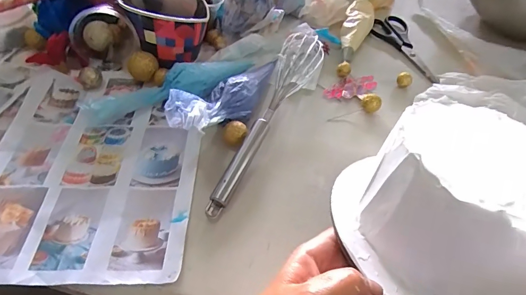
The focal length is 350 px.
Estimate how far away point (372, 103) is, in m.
0.41
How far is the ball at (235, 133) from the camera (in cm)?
38.3
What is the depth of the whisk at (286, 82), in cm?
40.5
